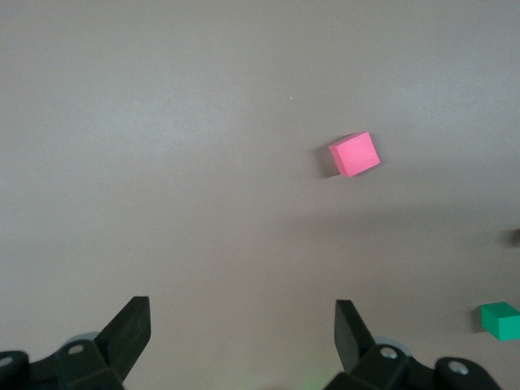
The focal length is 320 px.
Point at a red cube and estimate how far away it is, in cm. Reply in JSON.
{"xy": [355, 154], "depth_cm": 53.8}
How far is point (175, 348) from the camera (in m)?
0.669
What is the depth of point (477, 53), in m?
0.564
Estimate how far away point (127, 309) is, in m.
0.138
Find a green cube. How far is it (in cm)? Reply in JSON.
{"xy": [499, 320], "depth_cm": 60.0}
